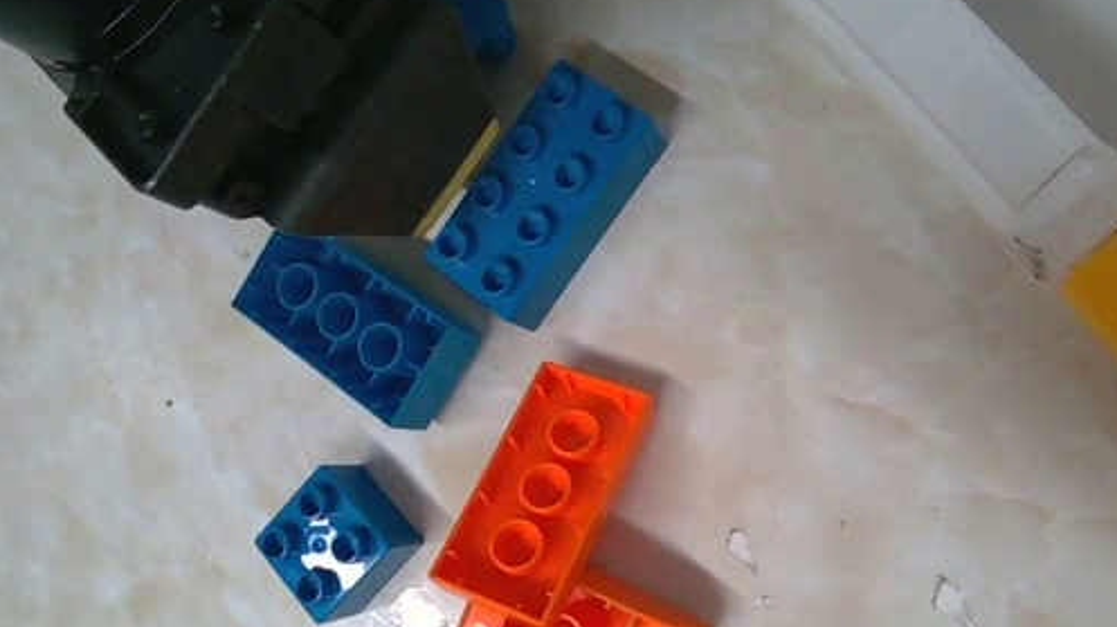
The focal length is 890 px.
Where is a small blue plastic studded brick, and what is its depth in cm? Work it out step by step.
Position in the image: (338, 542)
Endpoints: (290, 589), (384, 495)
Size in the image = √((384 − 290)² + (589 − 495)²) = 133 px
Physical size ≈ 3.5 cm
Distance = focal length × physical size / size in the image = 890 × 3.5 / 133 = 23.4 cm
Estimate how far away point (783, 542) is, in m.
0.224
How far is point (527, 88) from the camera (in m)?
0.253
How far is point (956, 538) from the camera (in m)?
0.212
